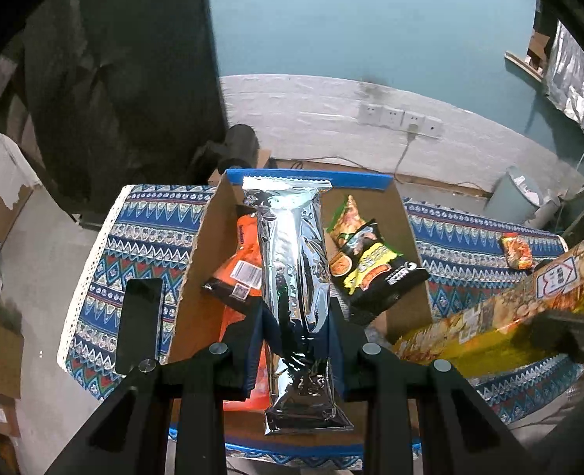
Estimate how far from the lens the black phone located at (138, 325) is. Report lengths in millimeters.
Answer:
I'd estimate 281 millimeters.
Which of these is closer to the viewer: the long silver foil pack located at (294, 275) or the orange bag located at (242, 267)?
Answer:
the long silver foil pack
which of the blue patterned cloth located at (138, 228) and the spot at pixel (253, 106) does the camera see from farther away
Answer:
That's the spot at pixel (253, 106).
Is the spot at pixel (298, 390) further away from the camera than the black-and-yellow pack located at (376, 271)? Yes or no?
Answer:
No.
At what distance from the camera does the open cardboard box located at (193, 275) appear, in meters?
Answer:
About 0.216 meters from the camera.
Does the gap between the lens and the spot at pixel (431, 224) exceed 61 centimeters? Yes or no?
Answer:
No.
